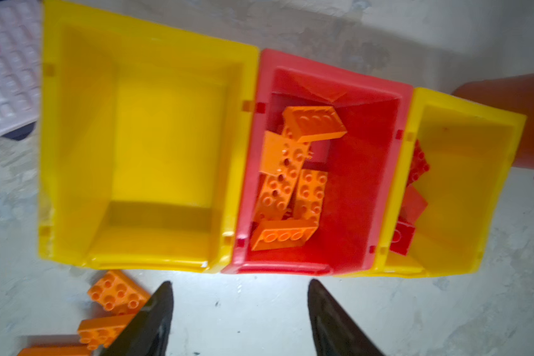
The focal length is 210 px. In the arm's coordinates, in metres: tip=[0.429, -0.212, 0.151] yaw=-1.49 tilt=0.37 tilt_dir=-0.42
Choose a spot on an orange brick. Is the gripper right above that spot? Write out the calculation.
Orange brick: pixel (275, 234)
Going straight down, the gripper lands at: (223, 232)
Offset right in the picture: about 0.054 m
Offset up in the picture: about -0.023 m
Picture right, in the arm's axes = (cos(yaw), sin(yaw)) = (cos(-1.49), sin(-1.49)) = (0.081, -0.997)
Picture up, in the arm's axes = (-sin(yaw), cos(yaw)) = (0.997, 0.081)
Move = offset right * picture right + offset up * picture up = 0.054 * (0.081, -0.997) + (-0.023) * (0.997, 0.081) = (-0.019, -0.056) m
New position = tip + move = (0.429, -0.212) + (-0.019, -0.056) = (0.410, -0.268) m
Distance to move = sqrt((-0.019)^2 + (-0.056)^2) = 0.059 m
Lined up (within 0.02 m)? 0.059 >= 0.02, so no
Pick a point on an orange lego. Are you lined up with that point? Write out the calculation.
Orange lego: pixel (315, 123)
Going straight down, the gripper lands at: (223, 232)
Offset right in the picture: about 0.092 m
Offset up in the picture: about 0.075 m
Picture right, in the arm's axes = (cos(yaw), sin(yaw)) = (cos(-1.49), sin(-1.49)) = (0.081, -0.997)
Picture up, in the arm's axes = (-sin(yaw), cos(yaw)) = (0.997, 0.081)
Move = offset right * picture right + offset up * picture up = 0.092 * (0.081, -0.997) + 0.075 * (0.997, 0.081) = (0.082, -0.086) m
New position = tip + move = (0.429, -0.212) + (0.082, -0.086) = (0.511, -0.298) m
Distance to move = sqrt(0.082^2 + (-0.086)^2) = 0.119 m
Lined up (within 0.02 m)? 0.119 >= 0.02, so no
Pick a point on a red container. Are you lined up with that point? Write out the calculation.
Red container: pixel (296, 81)
Going straight down, the gripper lands at: (223, 232)
Offset right in the picture: about 0.058 m
Offset up in the picture: about 0.102 m
Picture right, in the arm's axes = (cos(yaw), sin(yaw)) = (cos(-1.49), sin(-1.49)) = (0.081, -0.997)
Picture up, in the arm's axes = (-sin(yaw), cos(yaw)) = (0.997, 0.081)
Move = offset right * picture right + offset up * picture up = 0.058 * (0.081, -0.997) + 0.102 * (0.997, 0.081) = (0.106, -0.050) m
New position = tip + move = (0.429, -0.212) + (0.106, -0.050) = (0.535, -0.262) m
Distance to move = sqrt(0.106^2 + (-0.050)^2) = 0.117 m
Lined up (within 0.02 m)? 0.117 >= 0.02, so no
